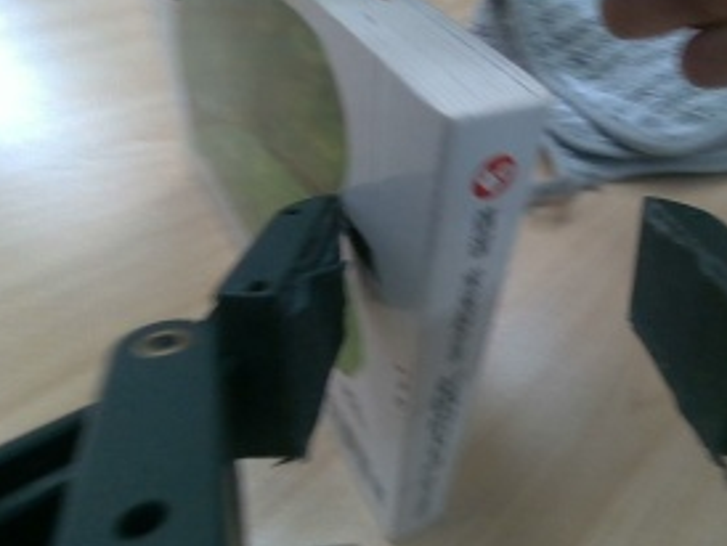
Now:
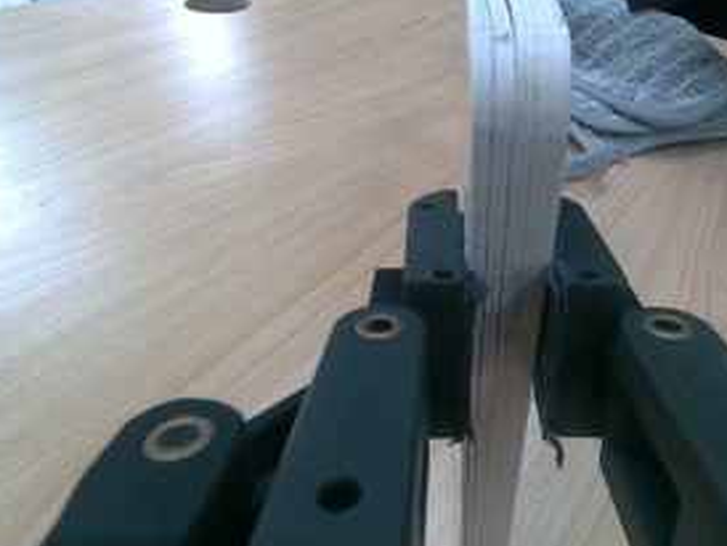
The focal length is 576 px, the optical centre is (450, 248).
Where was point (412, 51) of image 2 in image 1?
hidden
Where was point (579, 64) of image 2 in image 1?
[573, 72]
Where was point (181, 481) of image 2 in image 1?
on the gripper
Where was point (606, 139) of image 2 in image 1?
[584, 161]
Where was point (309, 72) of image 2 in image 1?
hidden
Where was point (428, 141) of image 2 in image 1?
hidden
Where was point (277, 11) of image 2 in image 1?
out of view
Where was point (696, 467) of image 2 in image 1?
on the gripper
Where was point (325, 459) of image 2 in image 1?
on the gripper
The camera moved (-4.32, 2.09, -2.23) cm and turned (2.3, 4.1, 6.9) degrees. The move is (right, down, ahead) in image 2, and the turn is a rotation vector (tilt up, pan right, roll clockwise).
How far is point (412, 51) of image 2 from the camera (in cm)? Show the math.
In image 1: hidden, so can't triangulate
Depth ≈ 40.1 cm
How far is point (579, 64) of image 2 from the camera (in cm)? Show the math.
In image 1: (573, 72)
Lens distortion: small
Without the rotation = (573, 72) rotated by (-2.3, -4.1, -6.9) degrees = (509, 88)
Shift in x = 509 − 579 = -70 px
Pixels from centre = 509 − 450 = 59 px
Depth = (focal length × move right − pixels from centre × move ahead) / shift = (576 × (-4.32) − 59 × (-2.23)) / (-70) = (-2488.32 − (-131.57)) / (-70) = -2356.75 / (-70) = 33.7 cm
